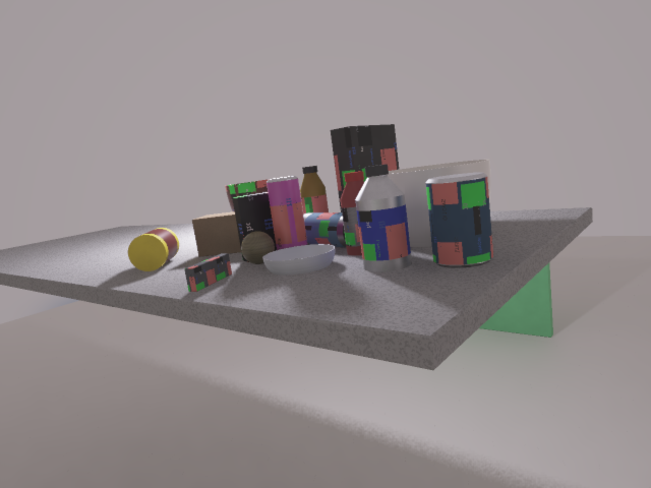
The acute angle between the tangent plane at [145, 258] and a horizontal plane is 90 deg.
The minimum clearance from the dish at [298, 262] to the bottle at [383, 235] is 5 cm.
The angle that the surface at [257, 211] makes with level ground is 90 deg.
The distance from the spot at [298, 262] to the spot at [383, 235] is 13 cm.
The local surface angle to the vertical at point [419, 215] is 11 deg.
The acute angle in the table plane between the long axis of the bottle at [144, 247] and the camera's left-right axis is 86 deg.
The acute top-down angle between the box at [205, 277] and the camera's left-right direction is 70 deg.
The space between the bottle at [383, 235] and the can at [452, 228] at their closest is 3 cm.
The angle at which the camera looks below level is 10 deg.
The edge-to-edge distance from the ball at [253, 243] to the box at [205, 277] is 4 cm.
